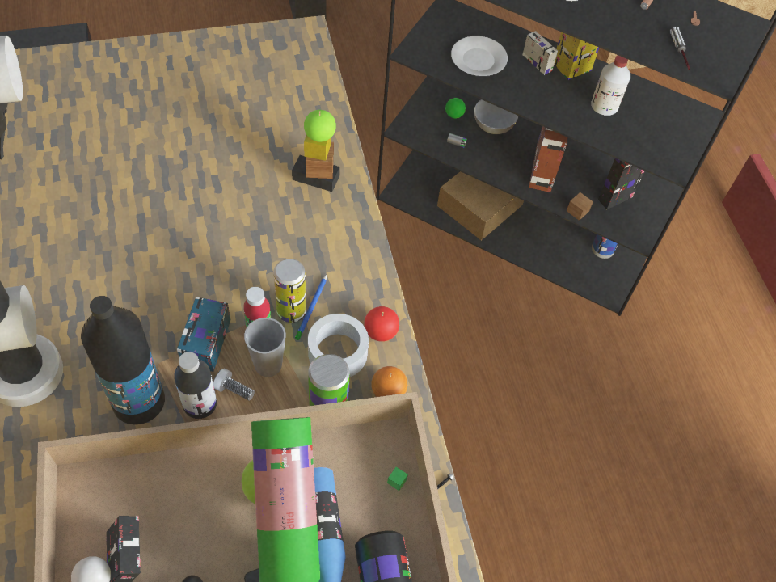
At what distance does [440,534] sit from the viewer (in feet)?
4.50

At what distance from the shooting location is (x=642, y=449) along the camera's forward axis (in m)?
2.40

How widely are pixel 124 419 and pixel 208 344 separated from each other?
18.3 cm

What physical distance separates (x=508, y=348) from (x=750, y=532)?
772 mm

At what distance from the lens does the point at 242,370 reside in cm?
157.9

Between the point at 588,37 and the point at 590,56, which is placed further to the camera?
the point at 590,56

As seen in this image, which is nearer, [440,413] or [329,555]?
[329,555]

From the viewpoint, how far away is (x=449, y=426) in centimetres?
240.4

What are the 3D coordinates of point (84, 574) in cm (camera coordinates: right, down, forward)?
(-43.8, 40.9, 131.2)

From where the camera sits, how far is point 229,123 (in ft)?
6.18

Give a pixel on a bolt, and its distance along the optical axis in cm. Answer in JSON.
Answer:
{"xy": [231, 385], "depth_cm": 153.5}

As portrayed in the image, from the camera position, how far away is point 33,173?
1783 millimetres

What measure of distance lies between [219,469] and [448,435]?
101.2cm

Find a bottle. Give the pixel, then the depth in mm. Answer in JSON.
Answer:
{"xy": [123, 361], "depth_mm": 1337}

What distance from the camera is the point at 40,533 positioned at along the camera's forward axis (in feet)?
4.38

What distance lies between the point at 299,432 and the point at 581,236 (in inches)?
64.99

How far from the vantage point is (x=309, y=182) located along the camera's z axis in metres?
1.80

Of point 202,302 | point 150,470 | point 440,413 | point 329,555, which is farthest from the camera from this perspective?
point 440,413

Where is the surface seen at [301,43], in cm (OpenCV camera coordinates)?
(-19.1, -55.1, 202.2)
